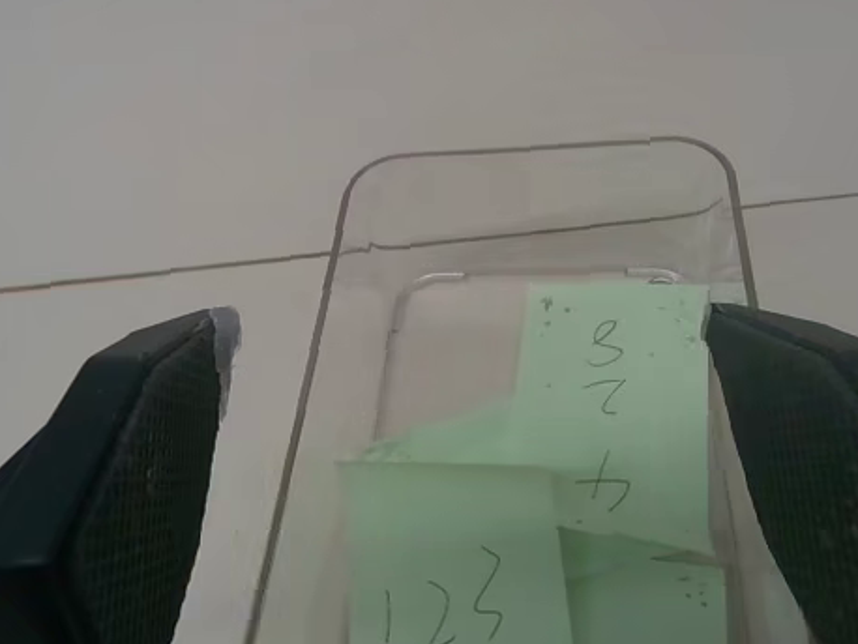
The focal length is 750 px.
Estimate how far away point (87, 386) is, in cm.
7.4
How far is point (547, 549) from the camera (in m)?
0.185
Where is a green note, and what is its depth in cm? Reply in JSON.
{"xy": [458, 624], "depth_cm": 18.0}
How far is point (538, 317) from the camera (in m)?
0.243
